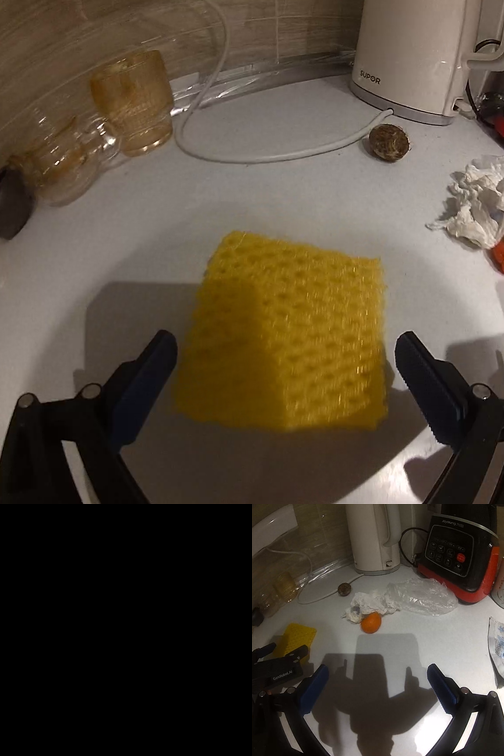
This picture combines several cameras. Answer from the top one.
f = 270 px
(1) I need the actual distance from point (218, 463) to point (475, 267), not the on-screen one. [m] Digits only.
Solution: 0.185
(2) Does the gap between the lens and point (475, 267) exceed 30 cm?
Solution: No
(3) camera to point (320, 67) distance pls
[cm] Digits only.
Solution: 31.7
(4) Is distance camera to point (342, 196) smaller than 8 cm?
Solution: No
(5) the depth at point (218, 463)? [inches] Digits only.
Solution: 3.7
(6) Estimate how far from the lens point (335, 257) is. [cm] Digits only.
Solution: 13.6
